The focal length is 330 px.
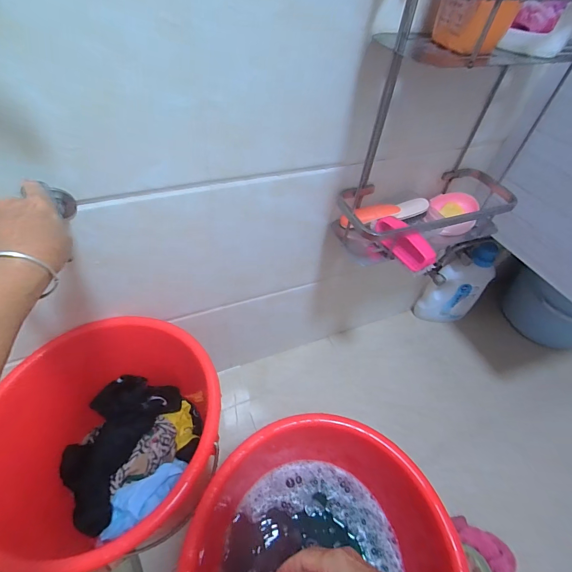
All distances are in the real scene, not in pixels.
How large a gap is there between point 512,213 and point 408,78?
40.5 centimetres

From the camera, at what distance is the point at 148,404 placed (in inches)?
26.35

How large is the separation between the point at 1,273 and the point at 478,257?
99.5 centimetres

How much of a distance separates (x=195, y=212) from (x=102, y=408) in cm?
46.7

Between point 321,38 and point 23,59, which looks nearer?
point 23,59

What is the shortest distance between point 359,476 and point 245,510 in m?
0.22

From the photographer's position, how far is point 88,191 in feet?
1.42

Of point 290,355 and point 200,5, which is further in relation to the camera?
point 290,355

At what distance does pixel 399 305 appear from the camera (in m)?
1.07

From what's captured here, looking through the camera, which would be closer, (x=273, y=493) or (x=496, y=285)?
(x=273, y=493)

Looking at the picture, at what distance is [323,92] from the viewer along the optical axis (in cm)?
46.5

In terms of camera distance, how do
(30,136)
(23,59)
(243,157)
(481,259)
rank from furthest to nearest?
1. (481,259)
2. (243,157)
3. (30,136)
4. (23,59)

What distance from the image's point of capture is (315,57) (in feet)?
1.40

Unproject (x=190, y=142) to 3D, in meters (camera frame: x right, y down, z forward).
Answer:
(-0.127, -0.191, 0.434)

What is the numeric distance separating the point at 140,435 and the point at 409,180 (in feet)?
2.54

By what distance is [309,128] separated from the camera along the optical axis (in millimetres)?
497

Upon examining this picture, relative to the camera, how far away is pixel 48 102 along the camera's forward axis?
350mm

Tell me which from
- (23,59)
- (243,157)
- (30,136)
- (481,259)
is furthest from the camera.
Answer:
(481,259)

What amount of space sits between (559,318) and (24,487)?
1.30 meters

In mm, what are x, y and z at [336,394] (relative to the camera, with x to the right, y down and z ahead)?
(151, 325, 979)

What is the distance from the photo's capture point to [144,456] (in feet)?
2.21

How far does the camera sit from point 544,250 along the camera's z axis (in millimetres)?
655

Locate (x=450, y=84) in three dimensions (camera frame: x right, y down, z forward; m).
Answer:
(0.270, -0.329, 0.532)
